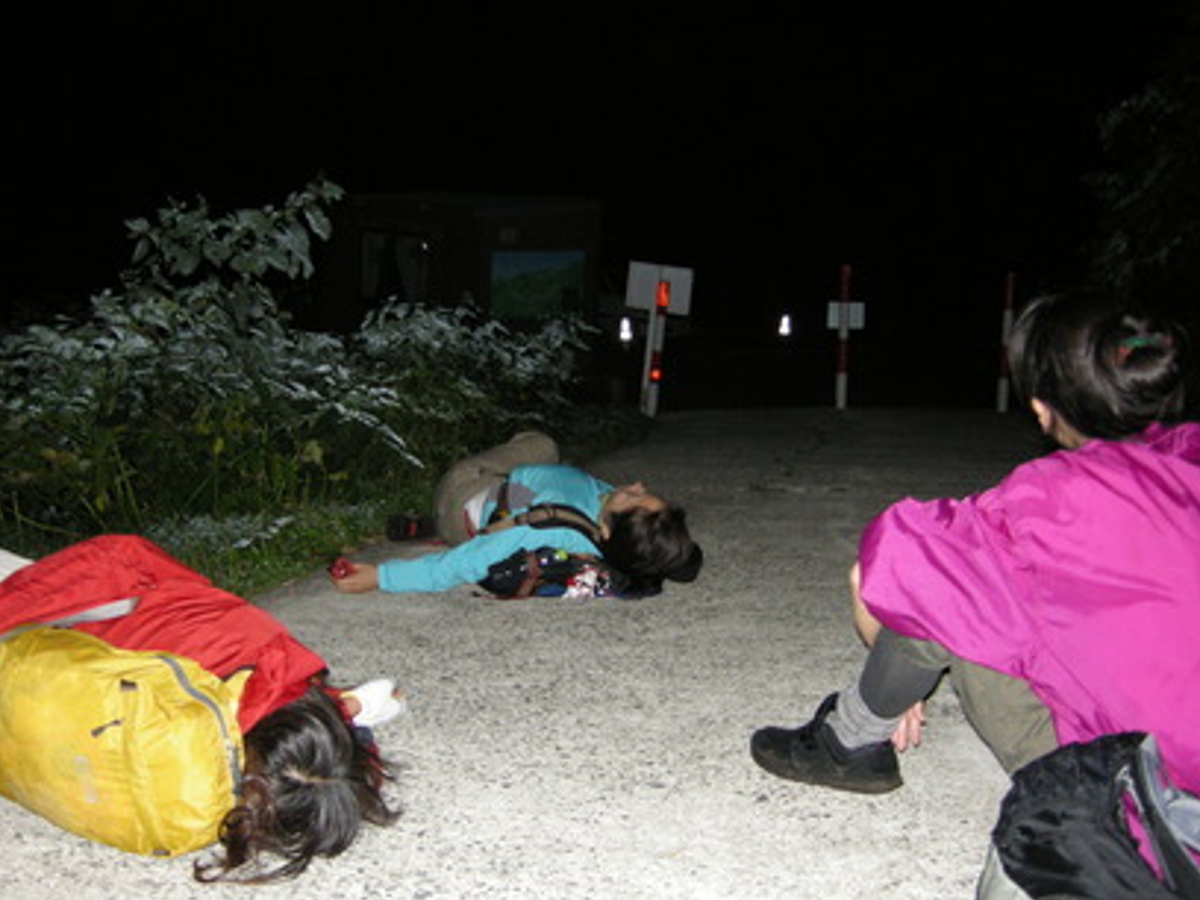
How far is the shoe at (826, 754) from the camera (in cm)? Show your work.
Opposite edges: (750, 738), (900, 766)
True size across the line of sight: about 25.7 cm
Size in pixels = sqrt((900 - 750)^2 + (766 - 738)^2) = 153 px
Focal length: about 1410 px
Depth = focal length * true size / size in pixels = 1410 * 25.7 / 153 = 236.8 cm
